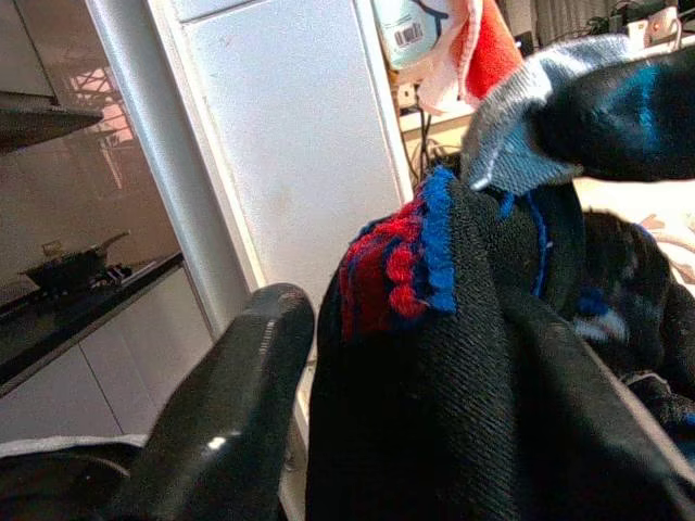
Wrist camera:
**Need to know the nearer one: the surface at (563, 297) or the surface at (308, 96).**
the surface at (563, 297)

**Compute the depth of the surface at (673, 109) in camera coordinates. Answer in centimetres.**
8.5 cm

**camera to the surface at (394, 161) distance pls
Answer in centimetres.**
31.2 cm

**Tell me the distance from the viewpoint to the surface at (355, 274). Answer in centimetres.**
8.2 cm

